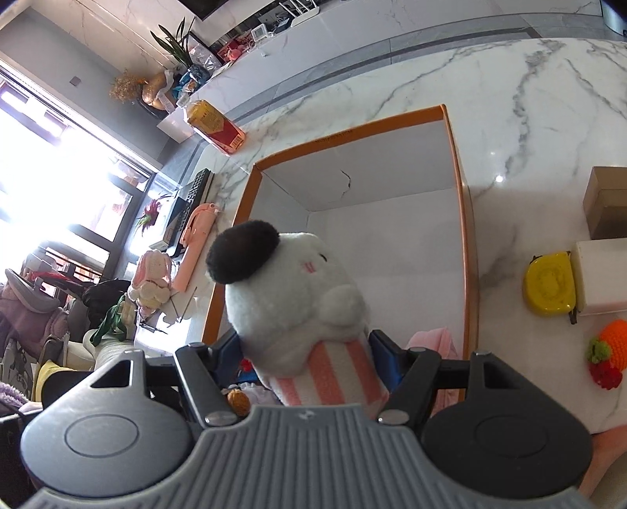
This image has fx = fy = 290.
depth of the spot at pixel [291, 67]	1.534 m
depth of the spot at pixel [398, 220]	0.308 m
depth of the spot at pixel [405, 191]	0.305 m
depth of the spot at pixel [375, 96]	0.428 m
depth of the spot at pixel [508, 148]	0.263 m
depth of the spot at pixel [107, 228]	2.129 m
